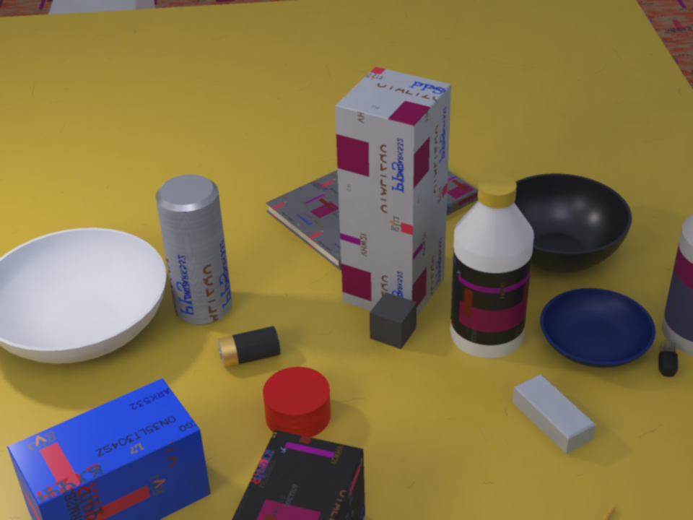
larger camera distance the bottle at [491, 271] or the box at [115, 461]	bottle
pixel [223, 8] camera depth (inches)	58.6
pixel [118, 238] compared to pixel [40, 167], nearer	pixel [118, 238]
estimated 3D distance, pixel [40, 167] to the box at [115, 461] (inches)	20.6
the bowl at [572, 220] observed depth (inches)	42.4
